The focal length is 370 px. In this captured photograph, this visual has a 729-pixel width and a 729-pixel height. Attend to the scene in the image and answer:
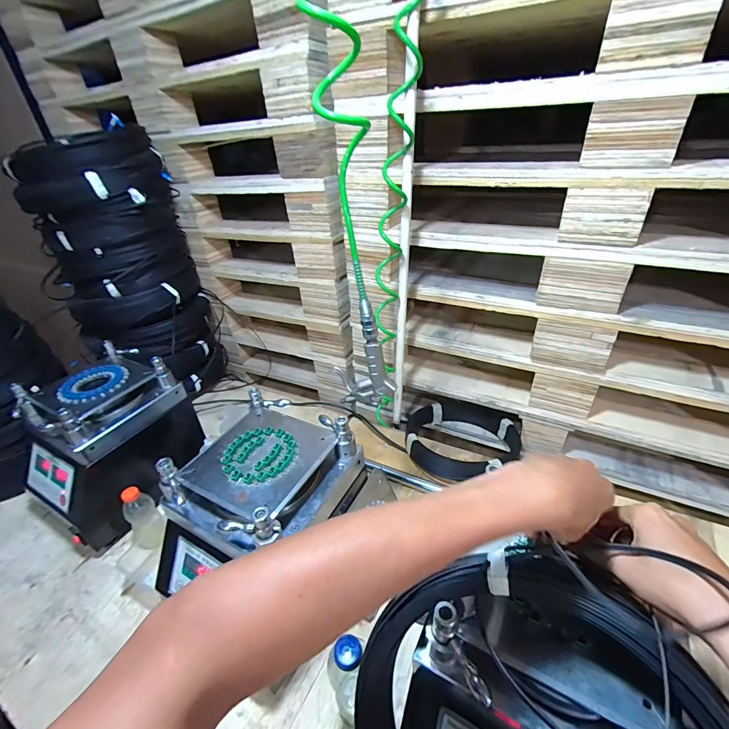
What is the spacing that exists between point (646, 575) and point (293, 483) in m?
0.367

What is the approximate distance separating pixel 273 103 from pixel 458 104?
419 millimetres

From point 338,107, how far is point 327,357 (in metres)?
0.636

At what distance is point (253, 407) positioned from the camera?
24.66 inches

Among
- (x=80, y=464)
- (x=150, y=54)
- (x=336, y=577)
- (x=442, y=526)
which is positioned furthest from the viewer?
(x=150, y=54)

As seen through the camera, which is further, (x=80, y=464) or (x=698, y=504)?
(x=698, y=504)

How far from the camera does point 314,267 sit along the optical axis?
973mm

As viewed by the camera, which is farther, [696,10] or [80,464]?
[80,464]

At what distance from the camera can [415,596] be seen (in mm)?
335

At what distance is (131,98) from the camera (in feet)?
3.205

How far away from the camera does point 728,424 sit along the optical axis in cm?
78.0

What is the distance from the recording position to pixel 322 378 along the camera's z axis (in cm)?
117.1

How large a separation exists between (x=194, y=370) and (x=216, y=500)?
0.712 meters

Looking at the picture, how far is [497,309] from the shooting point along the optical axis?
774 mm

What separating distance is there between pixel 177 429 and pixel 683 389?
1.049 m

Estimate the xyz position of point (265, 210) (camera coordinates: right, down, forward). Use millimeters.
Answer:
(-334, -520, 1244)

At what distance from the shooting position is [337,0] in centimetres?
64.0

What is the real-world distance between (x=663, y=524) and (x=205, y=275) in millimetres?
1223

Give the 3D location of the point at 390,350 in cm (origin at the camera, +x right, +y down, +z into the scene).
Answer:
(6.7, -3.7, 95.5)

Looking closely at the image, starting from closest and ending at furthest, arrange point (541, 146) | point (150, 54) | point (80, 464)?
point (80, 464)
point (150, 54)
point (541, 146)

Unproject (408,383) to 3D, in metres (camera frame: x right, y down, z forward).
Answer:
(0.117, 0.051, 0.970)

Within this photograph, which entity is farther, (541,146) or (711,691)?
(541,146)

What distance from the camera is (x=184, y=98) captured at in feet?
3.231
